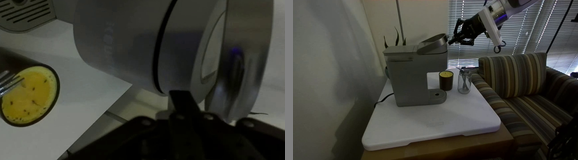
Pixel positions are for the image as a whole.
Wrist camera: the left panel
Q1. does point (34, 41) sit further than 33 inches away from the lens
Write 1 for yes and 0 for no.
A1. 0

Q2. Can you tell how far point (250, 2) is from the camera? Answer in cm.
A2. About 15.3 centimetres.

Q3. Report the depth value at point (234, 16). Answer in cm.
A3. About 15.2 centimetres.

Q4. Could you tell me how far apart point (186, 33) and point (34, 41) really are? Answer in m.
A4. About 0.345 metres.

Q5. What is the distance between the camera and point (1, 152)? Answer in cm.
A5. About 45.5 centimetres.

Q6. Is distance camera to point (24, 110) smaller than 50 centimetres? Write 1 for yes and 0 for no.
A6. 1

